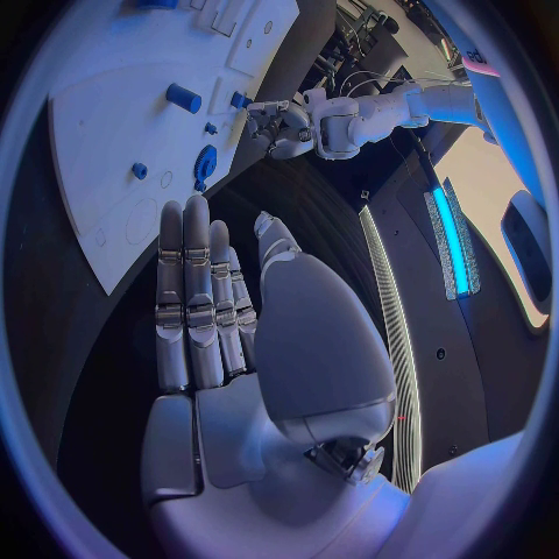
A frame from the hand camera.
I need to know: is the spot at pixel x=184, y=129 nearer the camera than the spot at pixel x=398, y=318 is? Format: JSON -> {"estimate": true}
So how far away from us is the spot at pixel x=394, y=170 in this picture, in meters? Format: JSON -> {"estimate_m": 2.44}
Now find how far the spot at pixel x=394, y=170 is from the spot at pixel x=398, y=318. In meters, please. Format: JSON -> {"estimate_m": 2.58}
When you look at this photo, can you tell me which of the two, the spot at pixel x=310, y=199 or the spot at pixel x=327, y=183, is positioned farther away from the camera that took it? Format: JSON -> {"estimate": "spot at pixel x=327, y=183"}
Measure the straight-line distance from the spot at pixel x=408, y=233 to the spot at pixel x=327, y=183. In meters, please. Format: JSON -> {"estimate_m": 1.52}
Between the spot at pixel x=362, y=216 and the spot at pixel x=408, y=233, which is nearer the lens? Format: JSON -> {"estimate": "spot at pixel x=408, y=233"}
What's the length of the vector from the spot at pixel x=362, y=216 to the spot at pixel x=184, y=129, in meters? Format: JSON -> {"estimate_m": 3.55}
